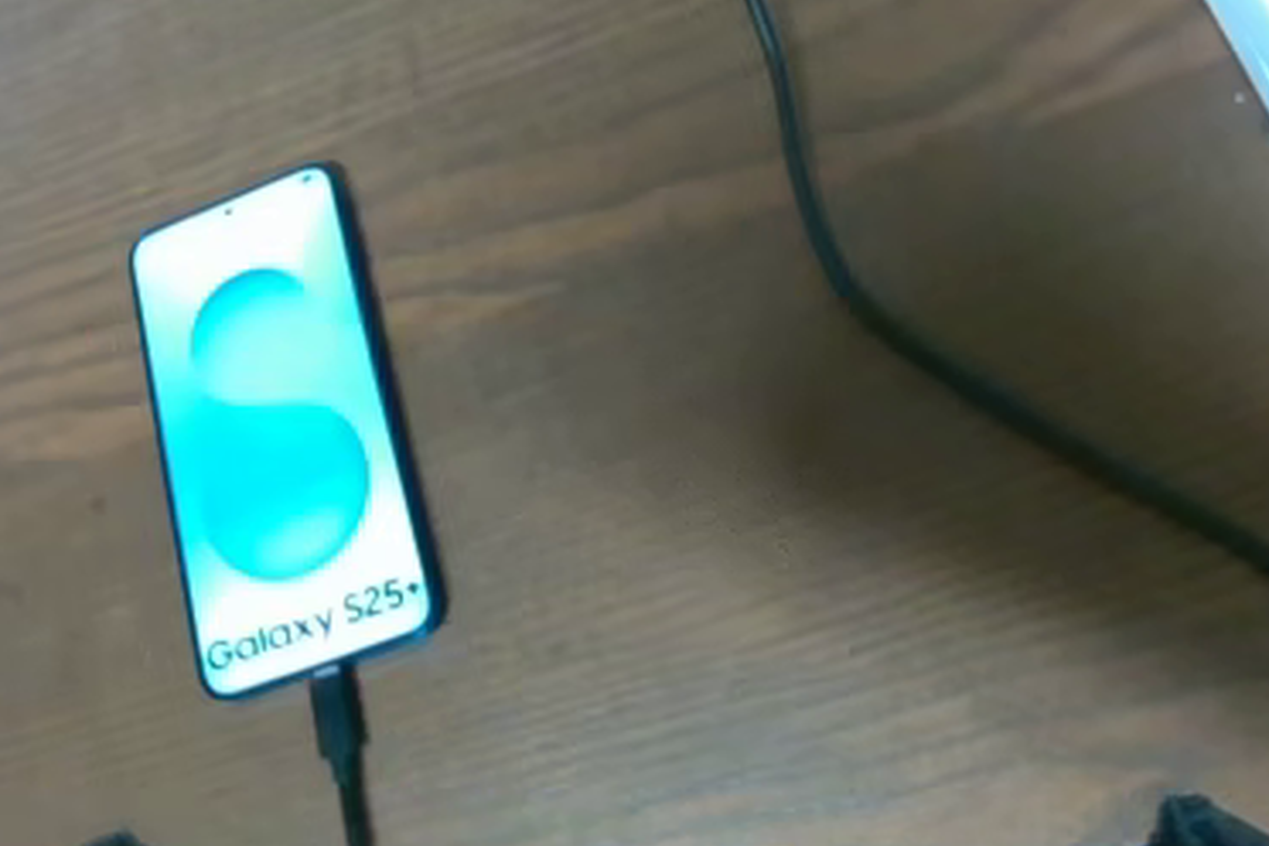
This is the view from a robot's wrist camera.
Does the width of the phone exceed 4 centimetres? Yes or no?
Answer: Yes.
